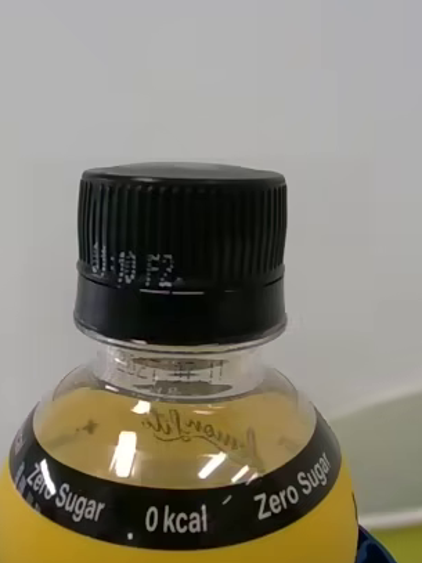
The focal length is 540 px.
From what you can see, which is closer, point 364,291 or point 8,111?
point 364,291

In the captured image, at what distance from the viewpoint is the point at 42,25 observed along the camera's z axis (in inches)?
17.90

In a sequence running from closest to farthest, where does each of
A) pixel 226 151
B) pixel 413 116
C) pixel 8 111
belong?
pixel 413 116 < pixel 226 151 < pixel 8 111

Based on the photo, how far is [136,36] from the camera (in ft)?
1.458

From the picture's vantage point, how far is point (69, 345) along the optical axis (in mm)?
490

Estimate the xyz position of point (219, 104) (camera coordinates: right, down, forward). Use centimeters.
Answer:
(0.6, -13.4, 43.0)

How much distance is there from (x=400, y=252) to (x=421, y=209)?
0.032 m

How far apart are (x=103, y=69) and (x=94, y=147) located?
2.39 inches

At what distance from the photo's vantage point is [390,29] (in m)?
0.392

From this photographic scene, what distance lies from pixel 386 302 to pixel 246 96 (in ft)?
0.607

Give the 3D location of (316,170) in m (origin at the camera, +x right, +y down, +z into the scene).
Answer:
(0.076, -0.080, 0.412)

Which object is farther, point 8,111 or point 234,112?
point 8,111

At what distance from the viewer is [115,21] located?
446 millimetres

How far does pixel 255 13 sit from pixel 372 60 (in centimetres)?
9.3

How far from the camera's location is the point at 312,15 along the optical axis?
40.7 cm

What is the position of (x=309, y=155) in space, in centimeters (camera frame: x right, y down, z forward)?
(7.1, -9.1, 41.2)

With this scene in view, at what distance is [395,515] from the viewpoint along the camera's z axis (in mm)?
222

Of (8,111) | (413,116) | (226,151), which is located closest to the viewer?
(413,116)

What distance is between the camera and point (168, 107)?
17.44 inches

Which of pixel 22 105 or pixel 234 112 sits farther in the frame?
pixel 22 105

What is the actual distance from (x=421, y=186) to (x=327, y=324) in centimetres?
11.7

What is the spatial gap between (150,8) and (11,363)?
0.333 metres

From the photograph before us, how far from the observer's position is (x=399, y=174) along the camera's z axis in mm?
396
